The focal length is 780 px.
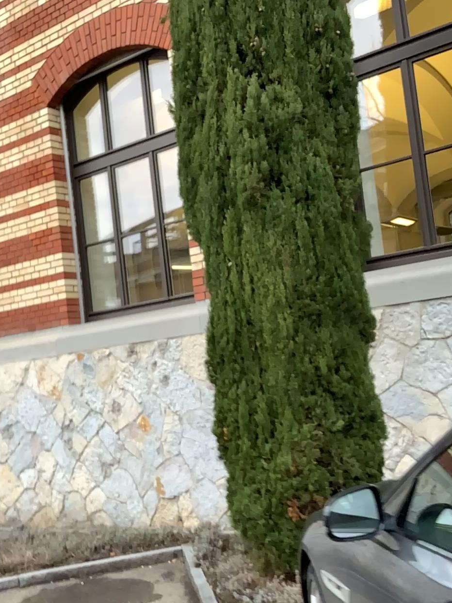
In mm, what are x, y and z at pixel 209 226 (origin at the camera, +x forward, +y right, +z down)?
(4666, -100, -453)

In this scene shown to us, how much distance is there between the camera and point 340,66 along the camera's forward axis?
4.71 meters

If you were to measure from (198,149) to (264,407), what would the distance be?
5.22 ft

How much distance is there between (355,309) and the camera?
4432 mm

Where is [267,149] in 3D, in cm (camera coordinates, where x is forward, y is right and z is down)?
(448, 24, -87)

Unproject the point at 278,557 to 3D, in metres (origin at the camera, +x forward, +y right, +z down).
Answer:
(4.50, 0.30, 1.47)

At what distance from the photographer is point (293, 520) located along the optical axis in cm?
441

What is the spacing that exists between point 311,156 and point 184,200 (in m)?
0.82

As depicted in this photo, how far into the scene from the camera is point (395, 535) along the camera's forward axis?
88.7 inches

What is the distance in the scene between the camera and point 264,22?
4.58 meters

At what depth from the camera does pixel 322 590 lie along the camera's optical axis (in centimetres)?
292

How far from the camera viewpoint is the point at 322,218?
445 centimetres

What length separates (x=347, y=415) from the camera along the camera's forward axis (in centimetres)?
443

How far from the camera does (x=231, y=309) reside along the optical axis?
4.61 metres
